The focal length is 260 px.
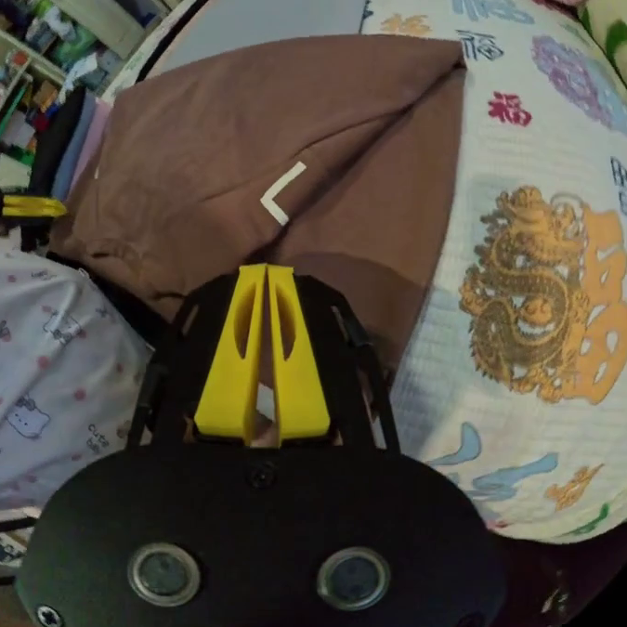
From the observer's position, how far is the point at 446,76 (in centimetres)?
20.0

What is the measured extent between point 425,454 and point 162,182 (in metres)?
0.443

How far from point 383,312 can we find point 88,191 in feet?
1.902

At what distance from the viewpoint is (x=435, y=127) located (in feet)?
0.675

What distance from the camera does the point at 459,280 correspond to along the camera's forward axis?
21.4cm

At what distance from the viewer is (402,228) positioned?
0.214 m

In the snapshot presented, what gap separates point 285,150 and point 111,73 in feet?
10.186

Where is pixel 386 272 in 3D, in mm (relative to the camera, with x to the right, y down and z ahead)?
(62, -33, 217)

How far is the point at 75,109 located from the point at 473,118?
83.9 cm

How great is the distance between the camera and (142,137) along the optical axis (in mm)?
321

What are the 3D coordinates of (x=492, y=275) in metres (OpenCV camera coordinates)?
(0.160, -0.028, 0.205)

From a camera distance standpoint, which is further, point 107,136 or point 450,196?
point 107,136

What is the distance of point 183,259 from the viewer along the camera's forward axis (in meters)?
0.269

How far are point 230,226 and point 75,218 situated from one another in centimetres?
42.4

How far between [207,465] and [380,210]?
0.749ft

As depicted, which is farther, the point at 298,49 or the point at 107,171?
the point at 107,171

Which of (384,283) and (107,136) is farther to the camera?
(107,136)

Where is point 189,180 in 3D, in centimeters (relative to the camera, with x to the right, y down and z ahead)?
(-15.3, -16.4, 27.4)

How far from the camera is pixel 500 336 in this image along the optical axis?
0.200 meters

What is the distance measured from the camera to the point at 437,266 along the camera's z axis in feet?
0.721

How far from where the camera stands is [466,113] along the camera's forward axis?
0.206m
